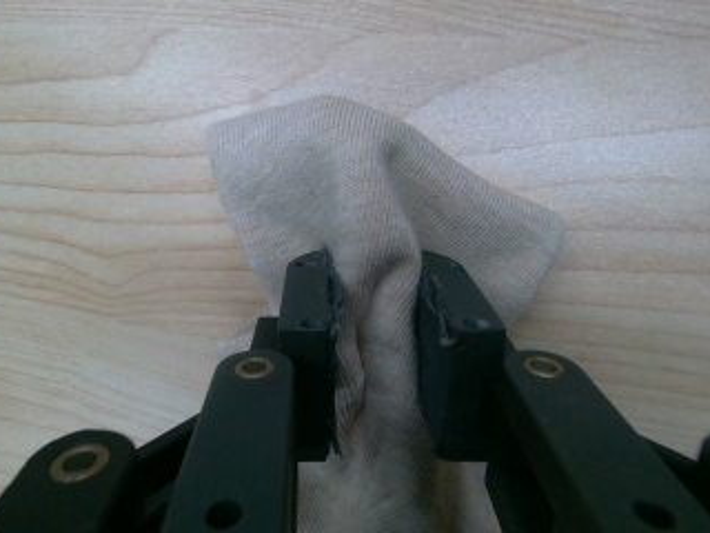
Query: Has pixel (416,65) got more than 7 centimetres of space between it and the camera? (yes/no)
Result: Yes.
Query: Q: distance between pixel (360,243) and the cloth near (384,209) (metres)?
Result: Around 0.008 metres, point to point.
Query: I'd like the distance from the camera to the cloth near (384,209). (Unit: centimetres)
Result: About 9.3 centimetres from the camera.
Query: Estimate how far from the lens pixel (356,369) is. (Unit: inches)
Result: 3.8 inches or so.
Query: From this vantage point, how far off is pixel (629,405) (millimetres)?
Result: The depth is 118 millimetres.
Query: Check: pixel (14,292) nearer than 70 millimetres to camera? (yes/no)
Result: No.
